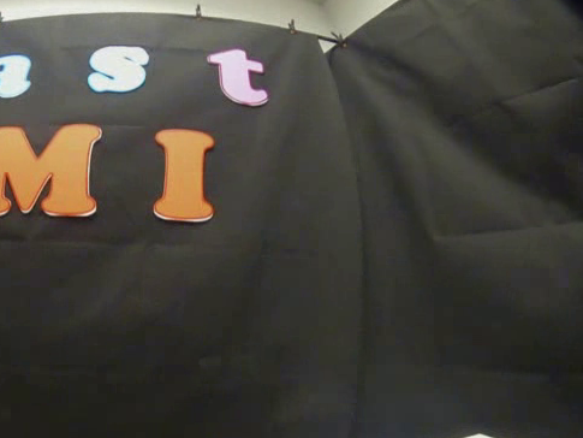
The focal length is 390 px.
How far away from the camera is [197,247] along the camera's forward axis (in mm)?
1088

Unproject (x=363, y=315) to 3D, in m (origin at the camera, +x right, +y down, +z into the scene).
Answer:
(0.231, 0.316, 1.167)

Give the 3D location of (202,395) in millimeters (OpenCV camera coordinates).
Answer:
(-224, 553, 963)

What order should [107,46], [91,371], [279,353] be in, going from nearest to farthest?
[91,371] → [279,353] → [107,46]

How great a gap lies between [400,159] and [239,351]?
843mm

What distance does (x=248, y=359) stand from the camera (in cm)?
103.2

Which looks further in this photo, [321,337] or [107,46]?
[107,46]

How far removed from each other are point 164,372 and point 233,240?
47.3 centimetres

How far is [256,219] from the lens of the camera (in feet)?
3.82

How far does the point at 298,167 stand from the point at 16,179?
0.88m

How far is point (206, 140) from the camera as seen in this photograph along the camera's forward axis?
1202 millimetres

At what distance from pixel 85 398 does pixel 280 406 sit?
0.57 m

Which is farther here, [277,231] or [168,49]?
[168,49]

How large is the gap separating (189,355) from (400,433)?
2.217ft

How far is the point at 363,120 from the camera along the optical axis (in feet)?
4.47

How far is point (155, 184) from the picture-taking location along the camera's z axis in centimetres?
110.9

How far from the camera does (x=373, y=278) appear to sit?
3.913 feet

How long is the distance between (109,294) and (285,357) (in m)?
0.54

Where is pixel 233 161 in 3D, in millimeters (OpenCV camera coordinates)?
(-166, -202, 1205)

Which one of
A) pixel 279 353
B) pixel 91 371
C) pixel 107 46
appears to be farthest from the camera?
pixel 107 46

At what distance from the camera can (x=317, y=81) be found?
4.638ft

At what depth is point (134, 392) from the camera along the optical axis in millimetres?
907
